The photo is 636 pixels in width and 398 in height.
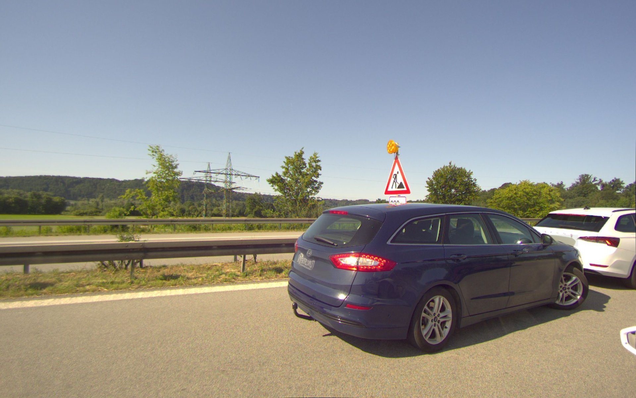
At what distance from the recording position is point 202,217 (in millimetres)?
18539

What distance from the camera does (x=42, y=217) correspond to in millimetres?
15821

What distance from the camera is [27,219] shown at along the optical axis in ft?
51.4

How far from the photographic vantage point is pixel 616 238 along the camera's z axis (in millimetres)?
5899

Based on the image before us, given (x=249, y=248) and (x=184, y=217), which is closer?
(x=249, y=248)

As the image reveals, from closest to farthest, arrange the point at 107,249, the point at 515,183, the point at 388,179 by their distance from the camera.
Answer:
1. the point at 107,249
2. the point at 388,179
3. the point at 515,183

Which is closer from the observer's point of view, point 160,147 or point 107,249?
point 107,249

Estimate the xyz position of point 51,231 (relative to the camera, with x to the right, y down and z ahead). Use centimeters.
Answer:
(-1305, 139, 1585)

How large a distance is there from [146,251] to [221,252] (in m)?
1.26

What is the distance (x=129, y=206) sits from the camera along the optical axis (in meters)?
21.3

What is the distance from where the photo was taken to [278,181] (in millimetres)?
27110

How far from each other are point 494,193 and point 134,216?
4130 cm

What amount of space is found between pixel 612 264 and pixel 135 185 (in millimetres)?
23606

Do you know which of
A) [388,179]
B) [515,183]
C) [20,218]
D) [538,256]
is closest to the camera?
[538,256]

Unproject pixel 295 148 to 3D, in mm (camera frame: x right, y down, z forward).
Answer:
(-2046, -4245, 27134)

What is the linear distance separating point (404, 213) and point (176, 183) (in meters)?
21.3

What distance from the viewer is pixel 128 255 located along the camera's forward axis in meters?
5.58

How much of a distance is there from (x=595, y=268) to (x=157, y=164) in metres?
22.6

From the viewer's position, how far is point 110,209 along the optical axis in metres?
19.5

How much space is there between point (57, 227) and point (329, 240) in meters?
20.6

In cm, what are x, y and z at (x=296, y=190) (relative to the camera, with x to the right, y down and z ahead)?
(-199, -84, 2727)

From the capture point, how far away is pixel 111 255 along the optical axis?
18.0 feet
